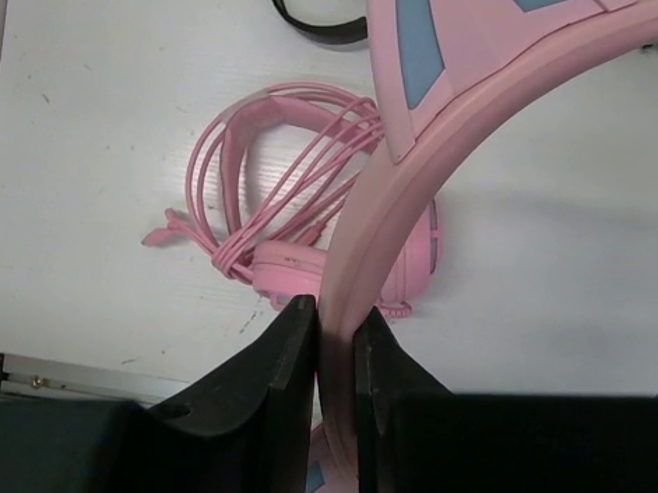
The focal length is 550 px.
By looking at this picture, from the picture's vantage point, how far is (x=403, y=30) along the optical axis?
10.6 cm

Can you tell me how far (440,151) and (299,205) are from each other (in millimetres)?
378

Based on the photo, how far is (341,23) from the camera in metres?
0.48

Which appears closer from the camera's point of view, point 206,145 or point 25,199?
point 206,145

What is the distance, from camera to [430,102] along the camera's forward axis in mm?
111

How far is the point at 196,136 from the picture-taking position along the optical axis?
0.50 meters

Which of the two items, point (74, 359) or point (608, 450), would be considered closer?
point (608, 450)

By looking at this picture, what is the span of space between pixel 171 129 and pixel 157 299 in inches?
6.08

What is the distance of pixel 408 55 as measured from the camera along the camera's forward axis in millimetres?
108

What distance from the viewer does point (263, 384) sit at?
0.09m

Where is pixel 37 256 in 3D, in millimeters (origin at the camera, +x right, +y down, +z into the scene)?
(-268, 9, 516)

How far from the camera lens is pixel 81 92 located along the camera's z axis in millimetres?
508

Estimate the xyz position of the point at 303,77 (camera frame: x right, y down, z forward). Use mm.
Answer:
(-22, -149, 486)

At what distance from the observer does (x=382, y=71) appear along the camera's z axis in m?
0.11

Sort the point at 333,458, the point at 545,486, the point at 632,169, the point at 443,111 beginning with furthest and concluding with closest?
the point at 632,169 > the point at 333,458 > the point at 443,111 > the point at 545,486

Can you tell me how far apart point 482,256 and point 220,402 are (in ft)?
1.39

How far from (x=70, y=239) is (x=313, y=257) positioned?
0.850ft
